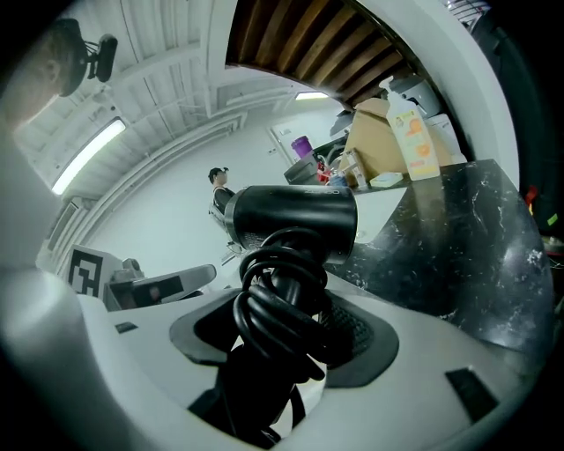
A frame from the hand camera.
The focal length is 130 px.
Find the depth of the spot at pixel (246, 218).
approx. 11.8cm
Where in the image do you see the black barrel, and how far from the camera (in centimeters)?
(295, 221), 11.0cm
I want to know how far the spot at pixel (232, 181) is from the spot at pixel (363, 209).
approx. 242.6cm
